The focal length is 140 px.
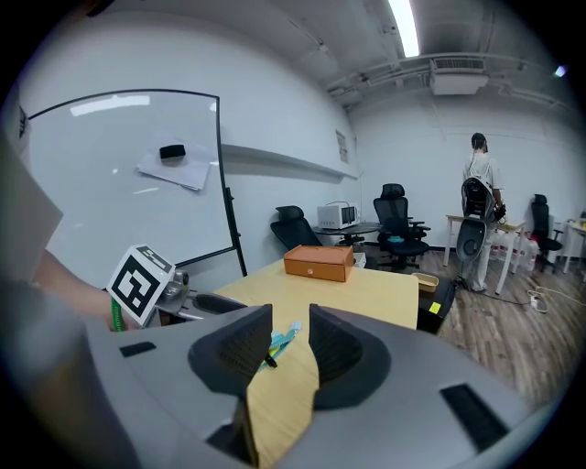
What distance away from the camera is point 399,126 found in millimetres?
1775

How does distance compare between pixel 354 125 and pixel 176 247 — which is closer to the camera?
pixel 176 247

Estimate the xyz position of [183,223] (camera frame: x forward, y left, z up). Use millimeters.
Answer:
(520, 485, 61)

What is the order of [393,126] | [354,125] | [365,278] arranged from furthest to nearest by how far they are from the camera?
[354,125] > [393,126] > [365,278]

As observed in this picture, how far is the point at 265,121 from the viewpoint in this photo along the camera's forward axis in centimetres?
94.5

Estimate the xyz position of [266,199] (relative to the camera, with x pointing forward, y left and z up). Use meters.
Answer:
(1.202, 0.233, 0.343)

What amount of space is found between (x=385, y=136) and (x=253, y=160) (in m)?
2.656

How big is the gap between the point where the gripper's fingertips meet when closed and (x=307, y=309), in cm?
27.0

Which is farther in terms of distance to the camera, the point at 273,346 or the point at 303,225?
the point at 303,225

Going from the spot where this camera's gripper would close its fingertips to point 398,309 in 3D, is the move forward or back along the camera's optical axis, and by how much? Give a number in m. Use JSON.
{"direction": "forward", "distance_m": 0.153}

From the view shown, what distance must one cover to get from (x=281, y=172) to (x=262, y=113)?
1.881ft

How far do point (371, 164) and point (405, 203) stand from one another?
1290 mm

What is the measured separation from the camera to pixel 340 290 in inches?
15.27

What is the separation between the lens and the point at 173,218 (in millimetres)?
487

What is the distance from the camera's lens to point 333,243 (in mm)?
2191

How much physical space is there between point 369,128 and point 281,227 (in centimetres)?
286.6

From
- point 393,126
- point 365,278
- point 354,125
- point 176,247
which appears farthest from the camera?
point 354,125

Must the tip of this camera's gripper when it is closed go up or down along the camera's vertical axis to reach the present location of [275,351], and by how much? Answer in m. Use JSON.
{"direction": "down", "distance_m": 0.170}

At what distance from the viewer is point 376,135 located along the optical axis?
2.119m

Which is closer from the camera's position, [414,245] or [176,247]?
[176,247]

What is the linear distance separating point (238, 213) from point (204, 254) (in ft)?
1.618

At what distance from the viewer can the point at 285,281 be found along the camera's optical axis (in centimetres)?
49.7

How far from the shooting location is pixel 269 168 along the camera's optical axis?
3.935ft

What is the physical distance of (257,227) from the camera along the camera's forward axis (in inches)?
45.38

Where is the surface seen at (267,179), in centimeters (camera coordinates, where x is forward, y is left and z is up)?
(119.7, 22.9, 52.5)

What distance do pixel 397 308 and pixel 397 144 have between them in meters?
3.041

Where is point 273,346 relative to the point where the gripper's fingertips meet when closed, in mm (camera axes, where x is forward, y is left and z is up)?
(124, 32, -162)
